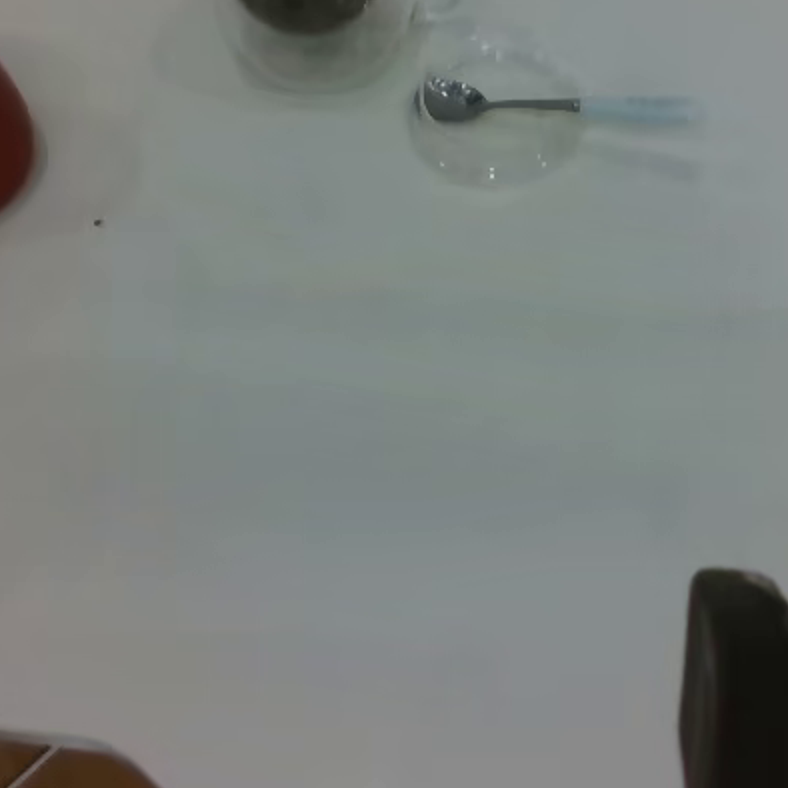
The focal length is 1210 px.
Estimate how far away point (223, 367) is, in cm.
54.1
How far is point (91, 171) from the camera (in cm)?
60.2
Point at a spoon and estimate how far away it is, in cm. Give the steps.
Location: (453, 101)
Endpoints: (422, 97), (695, 121)
Span in pixels = sqrt((695 - 422)**2 + (121 - 97)**2) = 274 px
True span ~ 13.5 cm
Depth = focal length * true span / span in pixels = 1210 * 13.5 / 274 = 59.6 cm
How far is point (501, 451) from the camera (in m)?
0.51
